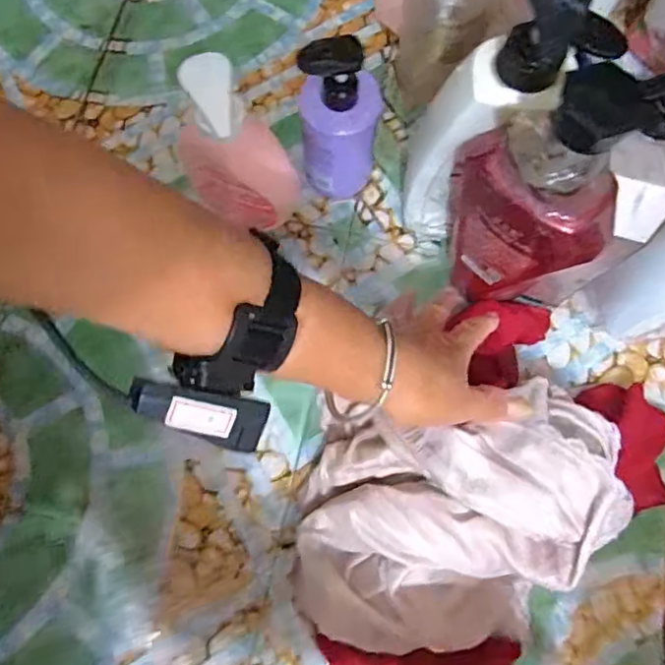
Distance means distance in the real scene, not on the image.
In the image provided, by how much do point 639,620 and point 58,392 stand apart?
0.498 metres

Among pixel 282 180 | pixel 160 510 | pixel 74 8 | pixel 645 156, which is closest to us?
pixel 645 156

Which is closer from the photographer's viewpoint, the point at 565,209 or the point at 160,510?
the point at 565,209

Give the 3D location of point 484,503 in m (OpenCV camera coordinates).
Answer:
(0.099, 0.108, 0.397)

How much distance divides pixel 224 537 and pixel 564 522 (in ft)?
0.842

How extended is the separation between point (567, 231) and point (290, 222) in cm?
27.4

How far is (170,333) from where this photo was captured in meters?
0.255

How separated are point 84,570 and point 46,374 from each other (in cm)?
16.1

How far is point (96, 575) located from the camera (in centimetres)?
47.6

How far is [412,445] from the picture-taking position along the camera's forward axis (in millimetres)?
415

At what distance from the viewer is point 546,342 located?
505mm

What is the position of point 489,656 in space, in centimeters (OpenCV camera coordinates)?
(11.2, 22.8, 45.1)

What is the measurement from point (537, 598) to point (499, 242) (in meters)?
0.291

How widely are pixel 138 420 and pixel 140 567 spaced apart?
0.112 metres

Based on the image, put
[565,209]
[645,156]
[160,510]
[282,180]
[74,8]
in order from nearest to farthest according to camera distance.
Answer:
[565,209] → [645,156] → [282,180] → [160,510] → [74,8]

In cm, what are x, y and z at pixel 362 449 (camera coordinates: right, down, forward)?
(2.1, 8.2, 43.8)

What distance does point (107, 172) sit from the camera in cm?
22.1

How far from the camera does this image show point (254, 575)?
1.569ft

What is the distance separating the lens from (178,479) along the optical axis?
0.489 meters

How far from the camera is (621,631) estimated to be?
47.1 cm

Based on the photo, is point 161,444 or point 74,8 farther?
point 74,8

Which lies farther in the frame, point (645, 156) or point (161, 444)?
point (161, 444)

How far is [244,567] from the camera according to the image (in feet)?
1.573
